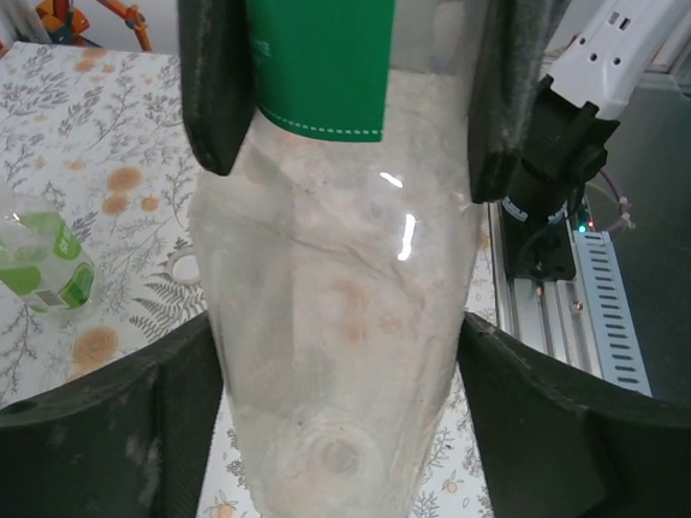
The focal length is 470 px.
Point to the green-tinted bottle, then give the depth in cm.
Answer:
(29, 254), 36.4 cm

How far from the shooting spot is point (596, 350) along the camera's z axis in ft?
1.447

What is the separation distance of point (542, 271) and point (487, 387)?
0.400 meters

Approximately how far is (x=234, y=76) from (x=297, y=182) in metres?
0.020

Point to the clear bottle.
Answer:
(329, 308)

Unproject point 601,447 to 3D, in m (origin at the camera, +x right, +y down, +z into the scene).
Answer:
(0.037, 0.027, 0.068)

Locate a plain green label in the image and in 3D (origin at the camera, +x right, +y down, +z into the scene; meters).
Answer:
[317,43], at (-0.004, -0.031, 0.067)

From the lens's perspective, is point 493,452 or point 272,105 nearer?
point 272,105

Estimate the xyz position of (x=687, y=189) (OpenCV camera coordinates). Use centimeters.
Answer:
(40.9, -8.3, 56.5)

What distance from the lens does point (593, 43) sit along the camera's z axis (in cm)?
38.4

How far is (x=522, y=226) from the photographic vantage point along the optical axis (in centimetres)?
50.8

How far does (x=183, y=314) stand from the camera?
17.70 inches

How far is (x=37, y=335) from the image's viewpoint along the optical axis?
17.00 inches

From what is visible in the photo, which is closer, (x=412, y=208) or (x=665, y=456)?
(x=665, y=456)

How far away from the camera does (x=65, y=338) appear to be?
432 mm

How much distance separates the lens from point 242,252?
0.098 m

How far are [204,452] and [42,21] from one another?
2.957 feet

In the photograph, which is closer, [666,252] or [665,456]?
[665,456]

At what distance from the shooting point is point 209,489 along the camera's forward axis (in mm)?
362

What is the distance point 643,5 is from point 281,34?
15.83 inches
